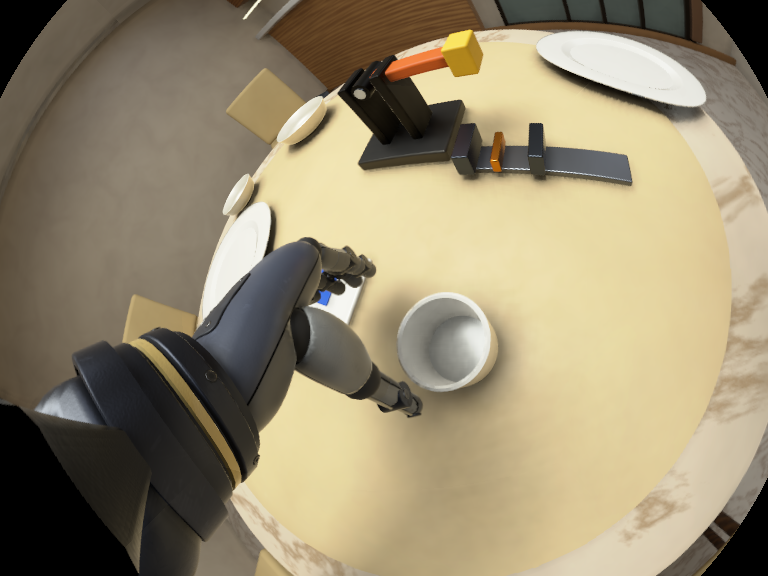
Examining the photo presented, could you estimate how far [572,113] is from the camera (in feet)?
0.687

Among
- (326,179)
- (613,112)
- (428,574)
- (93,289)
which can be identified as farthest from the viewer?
(93,289)

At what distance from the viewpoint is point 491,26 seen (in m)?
1.528

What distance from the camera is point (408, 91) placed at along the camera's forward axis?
0.852ft

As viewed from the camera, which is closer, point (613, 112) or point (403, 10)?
point (613, 112)

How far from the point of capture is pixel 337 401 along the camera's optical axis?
0.879 feet

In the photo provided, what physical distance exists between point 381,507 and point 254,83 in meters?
2.247

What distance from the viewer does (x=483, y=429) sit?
180 mm

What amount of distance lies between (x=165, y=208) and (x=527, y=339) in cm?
291.7

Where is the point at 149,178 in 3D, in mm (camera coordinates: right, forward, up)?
(-2264, 1596, 1057)

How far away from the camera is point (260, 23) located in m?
1.766

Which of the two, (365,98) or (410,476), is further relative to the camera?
(365,98)

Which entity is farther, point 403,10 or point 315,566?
point 403,10

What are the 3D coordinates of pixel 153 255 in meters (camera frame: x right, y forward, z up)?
(-2.268, 1.812, 0.320)

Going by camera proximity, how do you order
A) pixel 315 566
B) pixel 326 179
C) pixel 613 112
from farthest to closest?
pixel 326 179, pixel 315 566, pixel 613 112

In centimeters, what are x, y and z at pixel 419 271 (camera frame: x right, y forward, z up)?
(3.7, 26.5, 1.7)

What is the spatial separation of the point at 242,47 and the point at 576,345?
12.536ft

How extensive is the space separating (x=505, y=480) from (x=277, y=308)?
0.213m

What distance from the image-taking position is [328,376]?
0.102 m

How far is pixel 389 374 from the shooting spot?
24.5 cm

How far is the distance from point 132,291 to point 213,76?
7.994 ft

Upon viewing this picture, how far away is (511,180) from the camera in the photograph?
0.776 ft

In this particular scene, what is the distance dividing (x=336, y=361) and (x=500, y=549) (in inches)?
9.12
